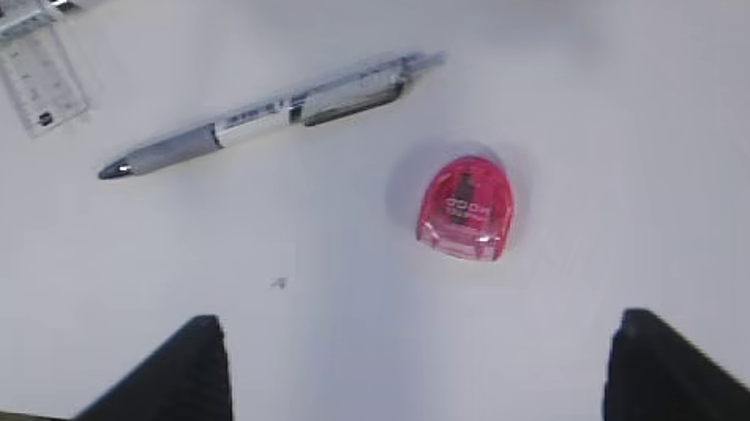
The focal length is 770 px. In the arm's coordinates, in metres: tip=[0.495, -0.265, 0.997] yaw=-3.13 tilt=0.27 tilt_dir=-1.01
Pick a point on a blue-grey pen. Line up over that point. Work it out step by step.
Blue-grey pen: pixel (379, 84)
Spot straight below the gripper: (472, 135)
Error right in the picture ≈ -0.038 m
Error up in the picture ≈ 0.021 m
Picture right, in the arm's axes = (cos(yaw), sin(yaw)) = (cos(-3.13), sin(-3.13)) = (-1.000, -0.012)
Picture up, in the arm's axes = (-sin(yaw), cos(yaw)) = (0.012, -1.000)
Move = error right · picture right + error up · picture up = -0.038 · (-1.000, -0.012) + 0.021 · (0.012, -1.000) = (0.038, -0.021) m
New position = tip + move = (0.495, -0.265) + (0.038, -0.021) = (0.533, -0.286) m
Distance to move = √(0.038² + (-0.021)²) = 0.043 m
Lined up already (within 0.02 m)? 0.043 ≥ 0.02, so no
